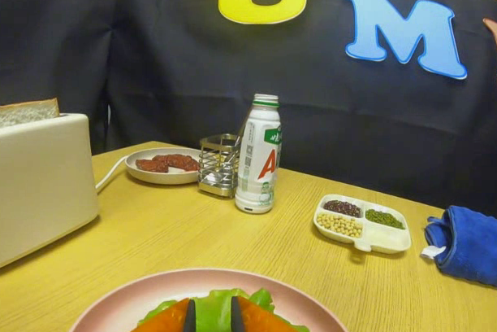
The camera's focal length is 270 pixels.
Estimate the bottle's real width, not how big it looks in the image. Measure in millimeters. I'd put it at 59 millimetres.
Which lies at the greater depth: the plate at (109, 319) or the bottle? The bottle is farther.
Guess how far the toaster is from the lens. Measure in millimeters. 210 millimetres from the camera.
